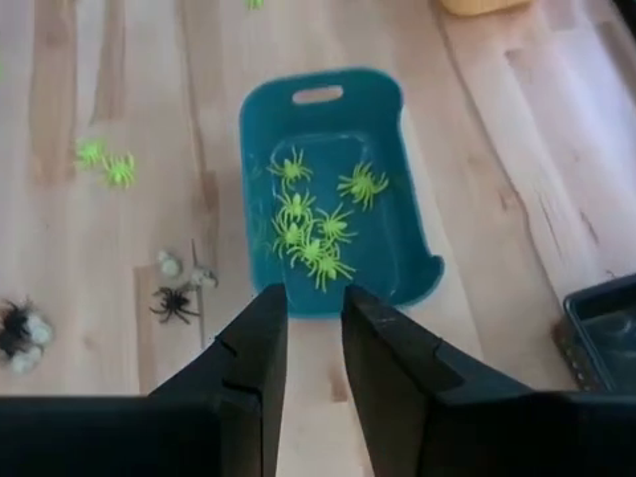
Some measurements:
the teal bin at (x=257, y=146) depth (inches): 11.4
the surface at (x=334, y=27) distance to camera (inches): 14.3
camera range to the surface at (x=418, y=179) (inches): 12.4
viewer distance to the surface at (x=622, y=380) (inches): 10.5
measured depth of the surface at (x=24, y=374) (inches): 10.7
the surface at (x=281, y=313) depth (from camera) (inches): 3.5
